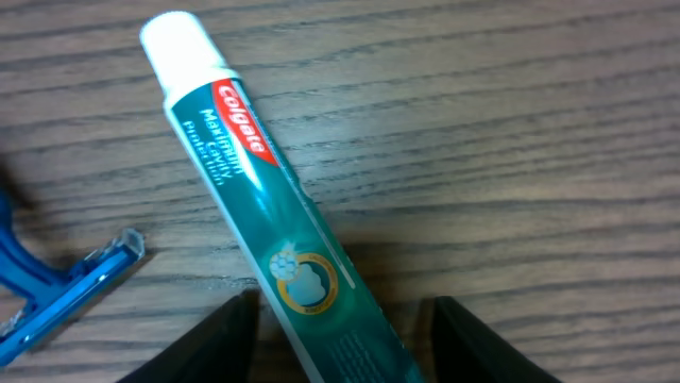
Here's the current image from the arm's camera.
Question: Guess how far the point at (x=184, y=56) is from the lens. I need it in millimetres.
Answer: 85

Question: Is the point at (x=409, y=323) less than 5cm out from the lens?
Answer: nope

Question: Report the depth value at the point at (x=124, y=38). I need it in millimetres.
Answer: 105

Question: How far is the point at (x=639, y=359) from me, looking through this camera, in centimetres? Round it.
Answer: 11

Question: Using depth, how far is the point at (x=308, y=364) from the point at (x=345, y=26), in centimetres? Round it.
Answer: 10

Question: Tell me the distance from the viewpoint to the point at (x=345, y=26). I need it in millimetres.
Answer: 112

